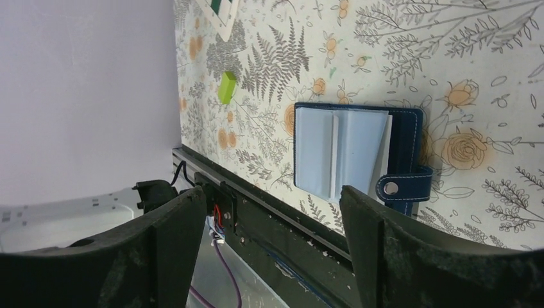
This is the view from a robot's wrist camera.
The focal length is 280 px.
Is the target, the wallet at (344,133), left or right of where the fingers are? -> right
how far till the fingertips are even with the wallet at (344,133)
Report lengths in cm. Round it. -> 10 centimeters
